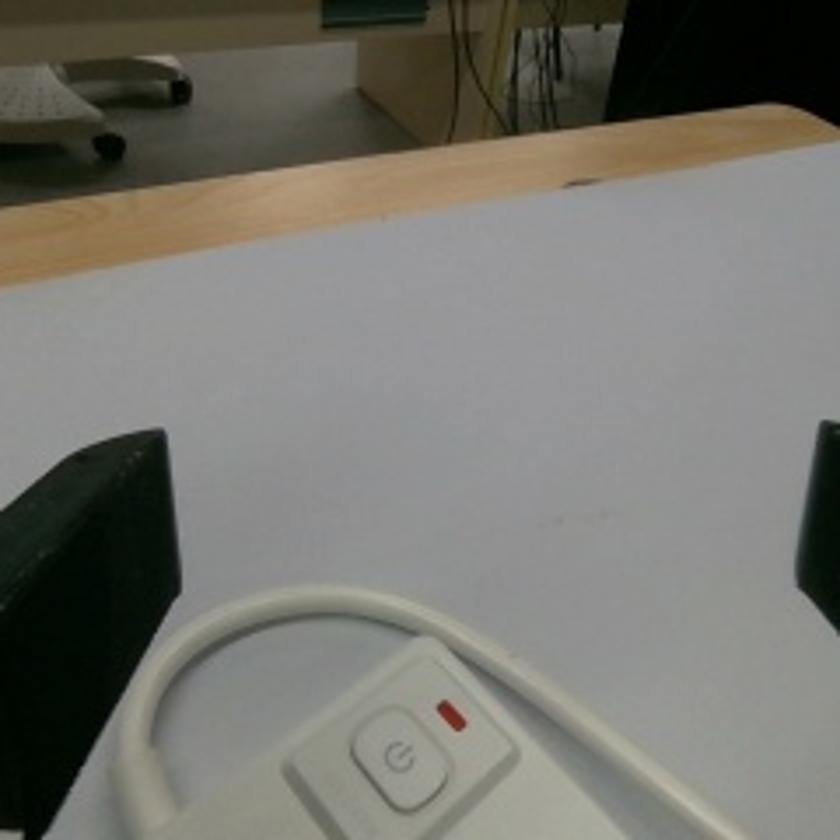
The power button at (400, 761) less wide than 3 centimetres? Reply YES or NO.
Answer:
YES
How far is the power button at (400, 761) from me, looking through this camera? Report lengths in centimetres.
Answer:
14.1
